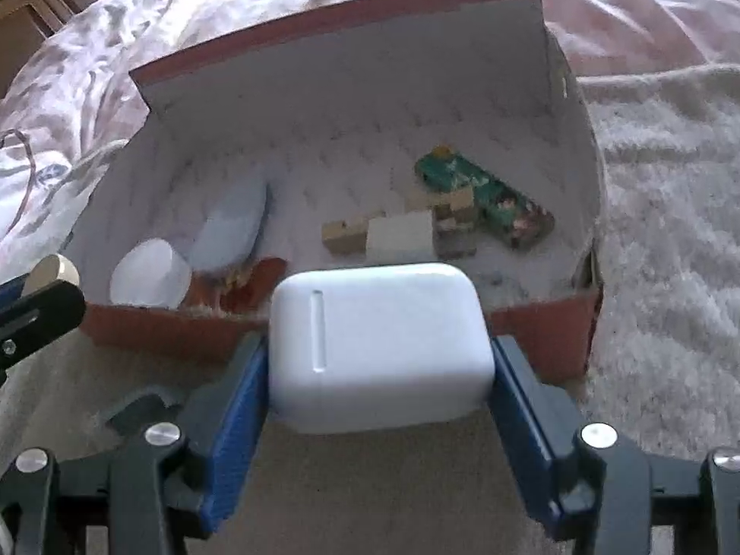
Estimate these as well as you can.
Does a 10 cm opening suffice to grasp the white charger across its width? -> Yes
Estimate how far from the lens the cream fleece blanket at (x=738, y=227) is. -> 16.9 cm
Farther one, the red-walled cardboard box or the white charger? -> The red-walled cardboard box
